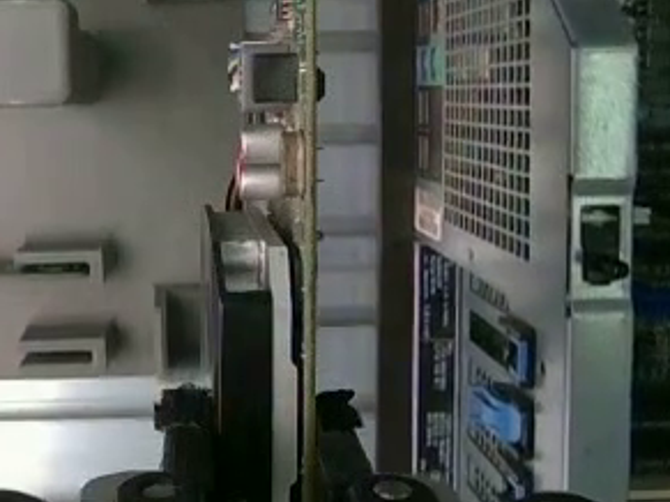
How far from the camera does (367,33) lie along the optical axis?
0.39 metres

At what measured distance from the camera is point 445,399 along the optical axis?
399mm

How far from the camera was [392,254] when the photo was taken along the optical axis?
389mm

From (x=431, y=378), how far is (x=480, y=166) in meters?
0.12

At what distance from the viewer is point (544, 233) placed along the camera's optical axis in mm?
252

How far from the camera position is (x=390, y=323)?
1.294 feet

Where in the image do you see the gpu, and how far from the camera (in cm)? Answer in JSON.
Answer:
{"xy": [268, 256], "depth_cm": 13.9}

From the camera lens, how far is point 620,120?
23.2 centimetres

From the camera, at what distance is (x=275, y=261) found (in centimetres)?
13.9

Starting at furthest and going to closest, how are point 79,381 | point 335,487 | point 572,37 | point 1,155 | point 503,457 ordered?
point 79,381 > point 1,155 > point 503,457 > point 572,37 > point 335,487

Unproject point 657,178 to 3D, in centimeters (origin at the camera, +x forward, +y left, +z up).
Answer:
(39.5, -13.2, 3.1)

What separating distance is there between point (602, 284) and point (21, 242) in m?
0.24

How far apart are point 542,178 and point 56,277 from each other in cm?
19.8

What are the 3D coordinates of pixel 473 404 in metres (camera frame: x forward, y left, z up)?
(0.292, -0.041, -0.046)

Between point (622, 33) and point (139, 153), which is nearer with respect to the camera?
point (622, 33)

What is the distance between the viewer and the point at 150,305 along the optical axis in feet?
1.27

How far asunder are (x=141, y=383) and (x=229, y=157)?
4.18 inches

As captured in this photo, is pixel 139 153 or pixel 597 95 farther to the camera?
pixel 139 153
